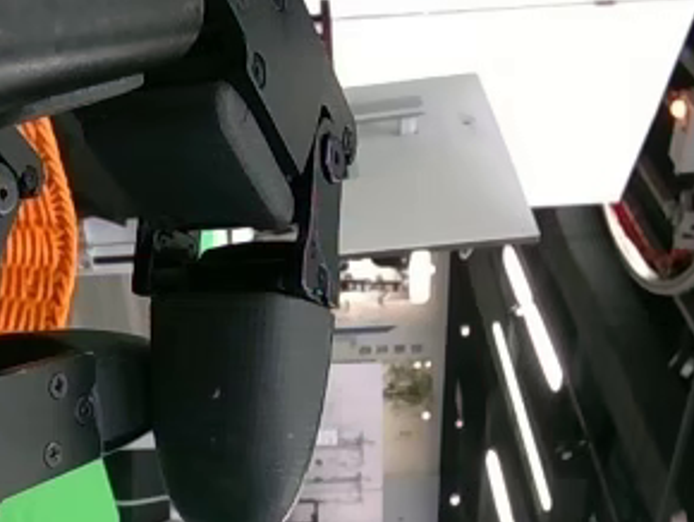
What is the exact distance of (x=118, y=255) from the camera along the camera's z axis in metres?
1.11

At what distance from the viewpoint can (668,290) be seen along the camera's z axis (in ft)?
18.78

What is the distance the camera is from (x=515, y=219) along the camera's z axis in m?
1.48

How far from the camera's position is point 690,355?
5.83 meters

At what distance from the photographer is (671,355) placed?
597.3 centimetres

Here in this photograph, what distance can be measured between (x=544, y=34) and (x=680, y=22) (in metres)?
0.31

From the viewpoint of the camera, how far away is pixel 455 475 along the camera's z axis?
21.565ft

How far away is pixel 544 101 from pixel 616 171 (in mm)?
365

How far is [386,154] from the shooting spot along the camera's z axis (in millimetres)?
1661

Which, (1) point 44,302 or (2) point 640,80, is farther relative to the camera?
(2) point 640,80

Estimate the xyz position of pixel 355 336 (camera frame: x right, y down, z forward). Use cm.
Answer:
(3.8, 48.4, 601.3)

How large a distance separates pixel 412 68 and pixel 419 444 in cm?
417.1

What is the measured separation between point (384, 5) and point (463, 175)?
2.410ft

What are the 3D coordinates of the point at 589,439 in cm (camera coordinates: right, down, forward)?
(159.8, 119.4, 643.0)

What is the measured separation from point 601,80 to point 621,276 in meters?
3.94

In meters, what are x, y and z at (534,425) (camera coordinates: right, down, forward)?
(1.246, 1.110, 6.468)

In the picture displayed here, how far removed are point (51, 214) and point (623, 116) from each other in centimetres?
220.2

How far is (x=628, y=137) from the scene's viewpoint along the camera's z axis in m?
2.58

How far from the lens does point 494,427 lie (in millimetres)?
6505
